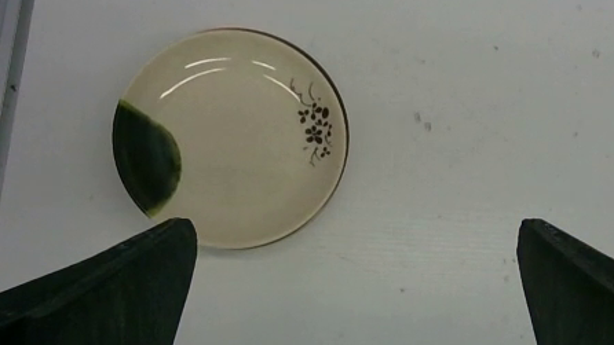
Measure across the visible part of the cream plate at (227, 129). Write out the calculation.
Real span ≈ 15.1 cm
Edge pixels: (131, 85), (335, 189)
Apparent span = √((335 − 131)² + (189 − 85)²) = 229 px
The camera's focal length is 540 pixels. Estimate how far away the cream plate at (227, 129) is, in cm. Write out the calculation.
Distance from the camera = focal length × real span / apparent span = 540 × 15.1 / 229 = 35.6 cm
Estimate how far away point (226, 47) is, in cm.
37.6
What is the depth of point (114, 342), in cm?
10.4
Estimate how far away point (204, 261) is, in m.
0.377
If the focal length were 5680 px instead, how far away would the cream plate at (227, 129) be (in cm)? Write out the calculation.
Distance from the camera = focal length × real span / apparent span = 5680 × 15.1 / 229 = 374.5 cm
